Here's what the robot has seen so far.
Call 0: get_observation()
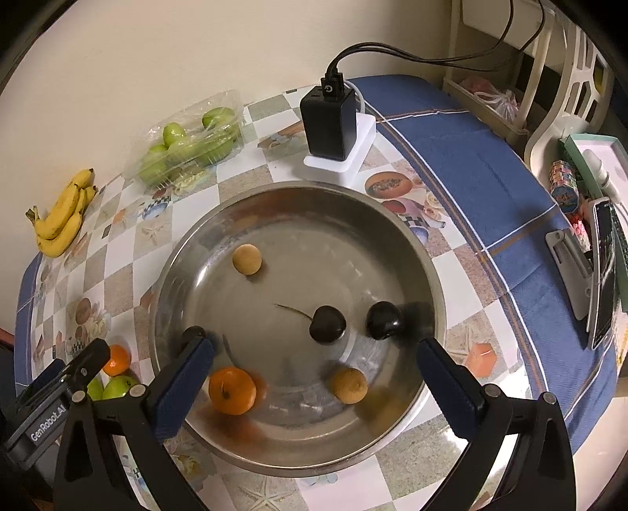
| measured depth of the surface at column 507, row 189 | 21.4cm |
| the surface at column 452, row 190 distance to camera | 22.1cm |
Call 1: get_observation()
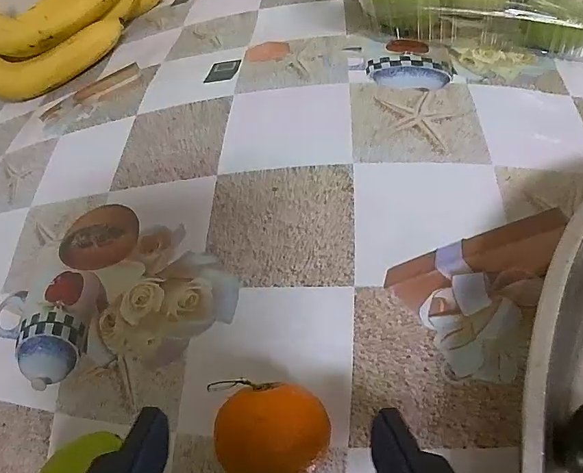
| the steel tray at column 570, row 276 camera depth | 11.6cm |
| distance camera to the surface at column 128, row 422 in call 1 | 14.9cm |
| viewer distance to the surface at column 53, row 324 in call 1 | 18.2cm |
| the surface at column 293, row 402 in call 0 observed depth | 16.5cm |
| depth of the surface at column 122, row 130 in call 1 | 24.7cm |
